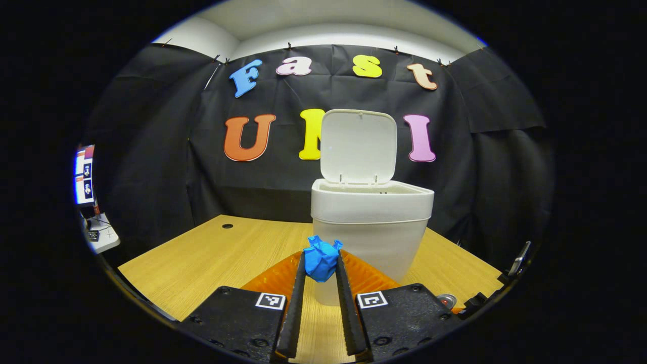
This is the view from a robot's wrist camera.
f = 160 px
Q1. Not the pixel distance, the real one: how far is pixel 418,136 from pixel 325,171? Answer in a sentence.
A1. My estimate is 63.7 centimetres.

Q2. How far off is pixel 269,255 from whoever took this picture? Answer in a sentence.
A2. It's 44.6 centimetres away.

Q3. how far apart pixel 210,226 and pixel 432,188
Tell me briefly.
A3. About 113.1 centimetres, straight-line.

Q4. Tell me if pixel 256,287 is beyond 17 centimetres from the camera. (yes/no)
A4. No.

Q5. Guess how far pixel 432,188 is from the lens. Tell me briefly.
A5. 73.5 centimetres or so.

Q6. How far does the camera sit from pixel 193,185? Tell me briefly.
A6. Looks like 73.3 centimetres.

Q7. Range to pixel 325,171? Answer in a sentence.
A7. I'd say 38.4 centimetres.

Q8. Pixel 210,226 is how far from the camera? Tell me briefly.
A8. Looks like 57.1 centimetres.

